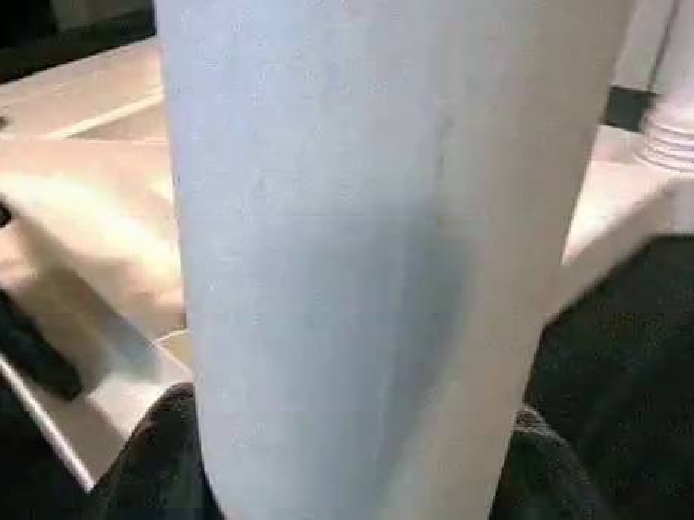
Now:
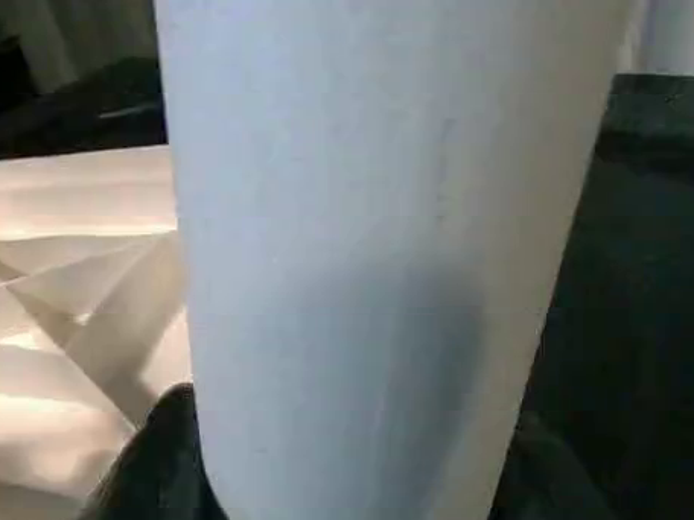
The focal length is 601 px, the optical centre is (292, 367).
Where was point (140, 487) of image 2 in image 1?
on the gripper
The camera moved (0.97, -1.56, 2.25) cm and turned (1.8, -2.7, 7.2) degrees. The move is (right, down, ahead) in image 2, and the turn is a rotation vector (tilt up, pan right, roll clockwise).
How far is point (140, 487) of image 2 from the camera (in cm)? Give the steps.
Match in image 1: it moves with the camera, so can't triangulate
Estimated depth ~ 6.5 cm
